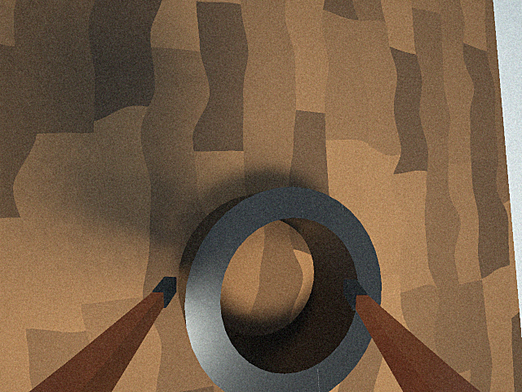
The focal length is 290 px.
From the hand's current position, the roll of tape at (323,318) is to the right.
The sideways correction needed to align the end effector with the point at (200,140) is 38 mm left.
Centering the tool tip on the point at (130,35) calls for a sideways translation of 77 mm left.
